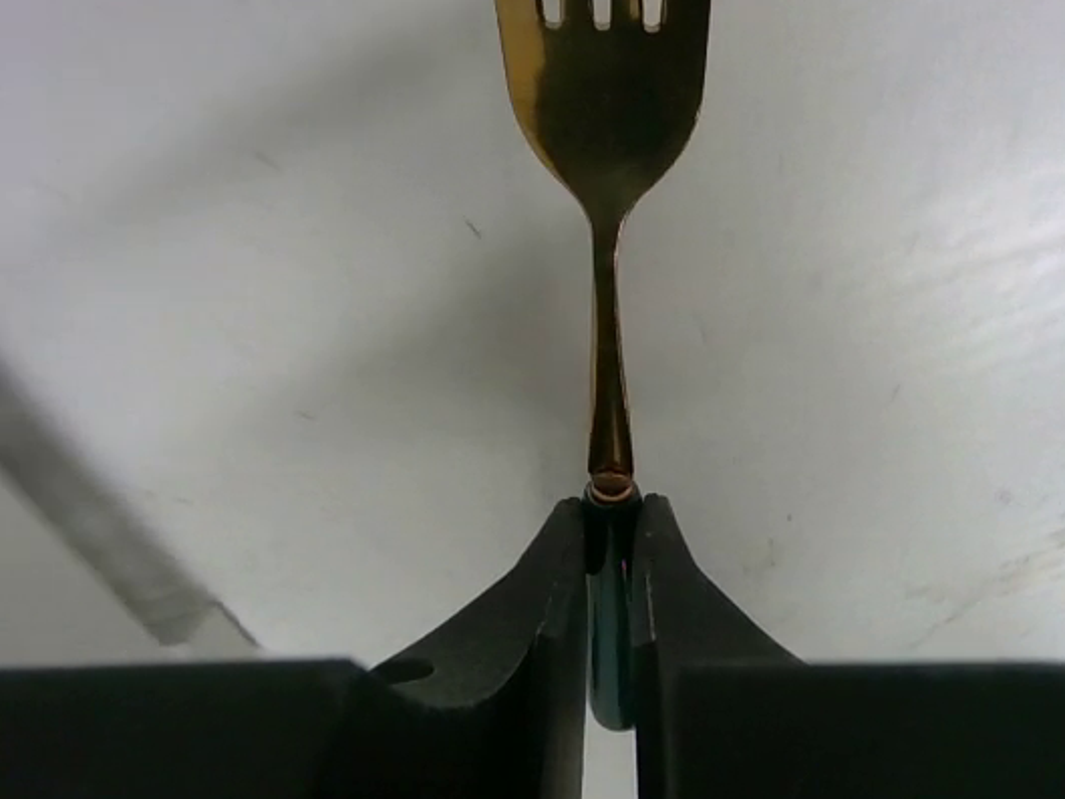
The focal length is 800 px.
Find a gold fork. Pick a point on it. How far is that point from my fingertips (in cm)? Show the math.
Where the fingertips would meet: at (618, 517), depth ~ 14.9 cm
Gold fork: at (604, 95), depth ~ 10.5 cm
Forward = object depth - fingertip depth = 10.5 - 14.9 = -4.4 cm
Right of the fingertips ~ 0.0 cm
Down from the fingertips ~ -6.1 cm
Total distance = sqrt(forward**2 + right**2 + down**2) = sqrt((-4.4)**2 + 0.0**2 + (-6.1)**2) = 7.5 cm
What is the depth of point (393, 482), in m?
0.17
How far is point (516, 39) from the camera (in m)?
0.10
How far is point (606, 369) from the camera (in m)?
0.12
